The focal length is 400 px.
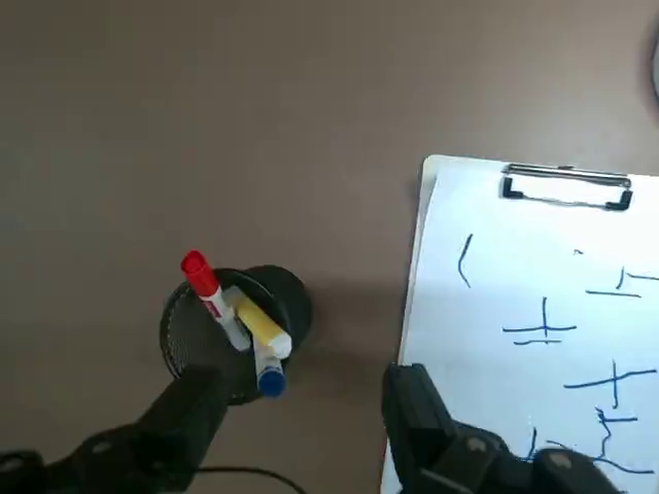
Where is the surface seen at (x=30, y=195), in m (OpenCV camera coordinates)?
(-0.286, -0.053, 0.374)

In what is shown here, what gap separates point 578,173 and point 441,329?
16.3 centimetres

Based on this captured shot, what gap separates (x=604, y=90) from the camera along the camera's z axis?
310 mm

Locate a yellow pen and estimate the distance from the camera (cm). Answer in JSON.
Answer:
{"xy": [257, 321], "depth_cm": 24.9}

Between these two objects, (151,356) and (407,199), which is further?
(151,356)

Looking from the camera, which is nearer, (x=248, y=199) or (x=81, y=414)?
(x=248, y=199)

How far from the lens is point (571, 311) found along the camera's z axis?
12.42 inches

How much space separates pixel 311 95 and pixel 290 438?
0.30 metres

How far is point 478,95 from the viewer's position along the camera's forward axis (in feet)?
1.06

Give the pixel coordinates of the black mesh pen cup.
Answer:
(202,338)

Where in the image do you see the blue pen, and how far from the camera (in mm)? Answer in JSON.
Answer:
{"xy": [269, 373], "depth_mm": 216}

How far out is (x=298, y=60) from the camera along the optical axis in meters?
0.34

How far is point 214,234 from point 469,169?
22.3 centimetres

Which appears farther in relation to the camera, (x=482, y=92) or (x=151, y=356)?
(x=151, y=356)

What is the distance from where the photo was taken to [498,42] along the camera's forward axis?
319 mm

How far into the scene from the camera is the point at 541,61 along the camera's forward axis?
1.034 feet

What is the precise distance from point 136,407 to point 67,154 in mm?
244

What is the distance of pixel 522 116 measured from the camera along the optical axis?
318mm

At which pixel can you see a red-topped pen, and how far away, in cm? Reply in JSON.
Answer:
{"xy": [206, 286], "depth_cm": 23.2}

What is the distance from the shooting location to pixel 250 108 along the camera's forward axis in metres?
0.35

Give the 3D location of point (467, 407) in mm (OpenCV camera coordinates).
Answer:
(112, 129, 328)
